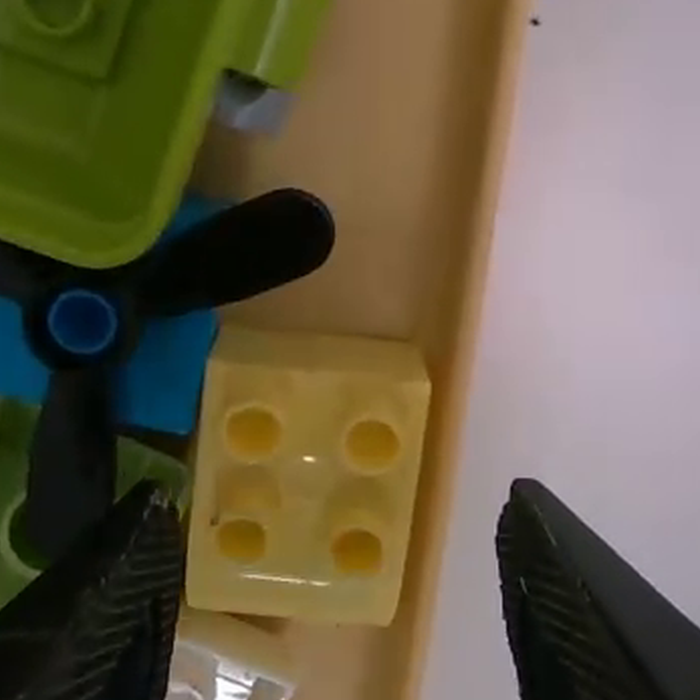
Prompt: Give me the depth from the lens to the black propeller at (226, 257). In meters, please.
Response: About 0.099 m

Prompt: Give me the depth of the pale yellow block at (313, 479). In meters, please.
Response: About 0.114 m

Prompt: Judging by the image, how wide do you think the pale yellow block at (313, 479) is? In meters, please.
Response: About 0.033 m

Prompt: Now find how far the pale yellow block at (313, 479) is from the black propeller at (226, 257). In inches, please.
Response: About 1.5 in

